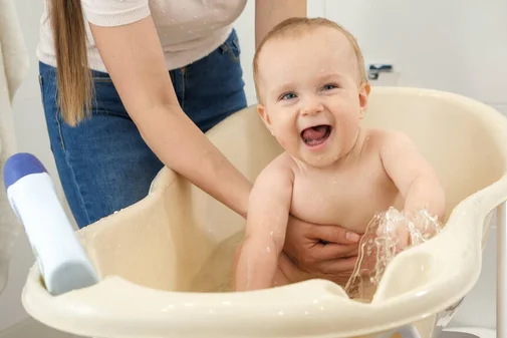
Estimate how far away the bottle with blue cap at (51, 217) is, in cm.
117.0
